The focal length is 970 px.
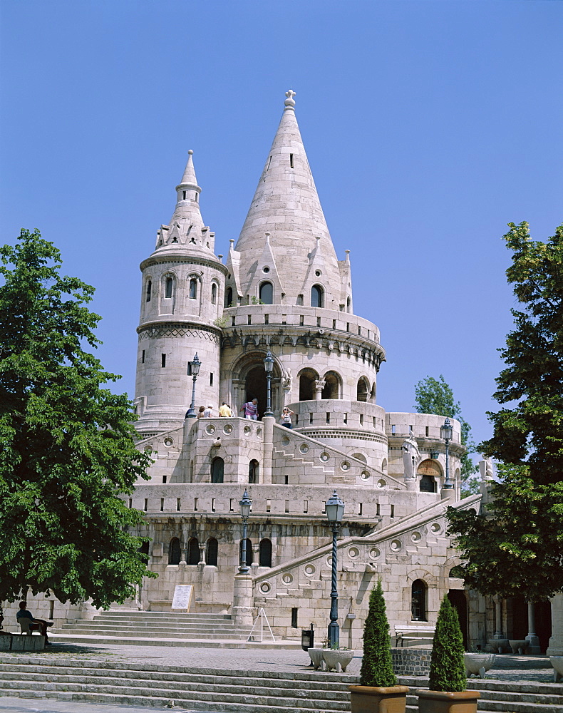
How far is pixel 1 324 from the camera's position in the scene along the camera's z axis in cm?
2481

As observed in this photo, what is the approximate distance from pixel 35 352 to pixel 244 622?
1150 cm

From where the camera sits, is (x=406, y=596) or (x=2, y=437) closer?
(x=2, y=437)

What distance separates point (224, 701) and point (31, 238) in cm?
1323

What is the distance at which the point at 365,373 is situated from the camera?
4875 cm

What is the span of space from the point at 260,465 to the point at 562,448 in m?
18.3

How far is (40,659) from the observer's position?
20.4 m

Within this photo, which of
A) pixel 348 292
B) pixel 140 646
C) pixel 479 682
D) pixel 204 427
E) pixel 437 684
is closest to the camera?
pixel 437 684

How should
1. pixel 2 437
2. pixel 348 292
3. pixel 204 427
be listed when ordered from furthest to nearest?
pixel 348 292, pixel 204 427, pixel 2 437

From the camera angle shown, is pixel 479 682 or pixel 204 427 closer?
pixel 479 682

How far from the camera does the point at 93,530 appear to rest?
957 inches

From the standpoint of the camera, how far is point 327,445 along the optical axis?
4022cm

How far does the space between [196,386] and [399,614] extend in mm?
17008

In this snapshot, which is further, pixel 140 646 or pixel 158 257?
pixel 158 257

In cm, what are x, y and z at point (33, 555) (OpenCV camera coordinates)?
(-582, 467, 2272)

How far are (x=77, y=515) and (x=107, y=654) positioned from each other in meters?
3.41

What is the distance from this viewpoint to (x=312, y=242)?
51.3 metres

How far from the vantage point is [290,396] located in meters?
45.8

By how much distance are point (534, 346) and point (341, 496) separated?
1335 centimetres

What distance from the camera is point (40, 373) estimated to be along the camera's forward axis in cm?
2375

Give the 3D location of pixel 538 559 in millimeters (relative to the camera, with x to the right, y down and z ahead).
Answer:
(5695, 4495, 21500)

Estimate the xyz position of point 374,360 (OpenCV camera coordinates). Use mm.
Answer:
(4806, 203, 50125)

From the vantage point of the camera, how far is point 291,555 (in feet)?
113
